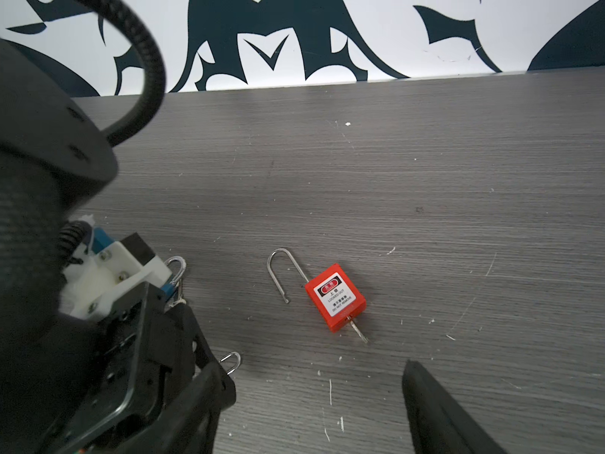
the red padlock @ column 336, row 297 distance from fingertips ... 0.136 meters.
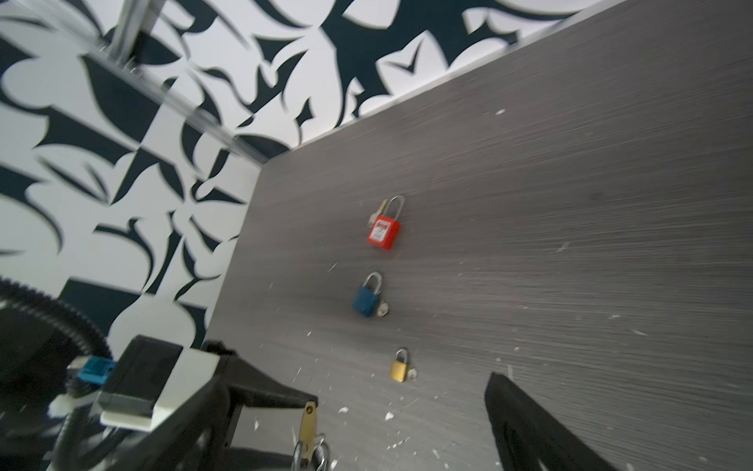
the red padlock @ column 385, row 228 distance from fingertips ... 0.336 meters.
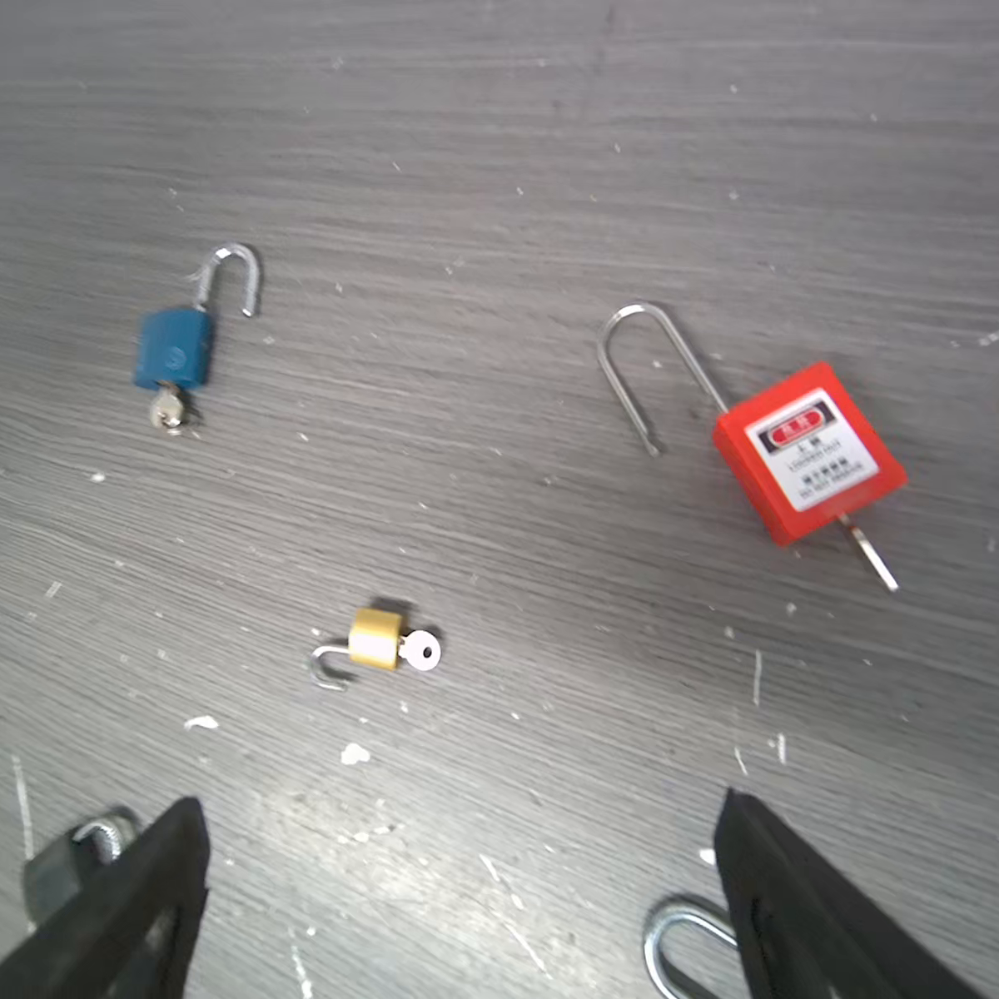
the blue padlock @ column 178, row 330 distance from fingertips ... 0.266 meters.
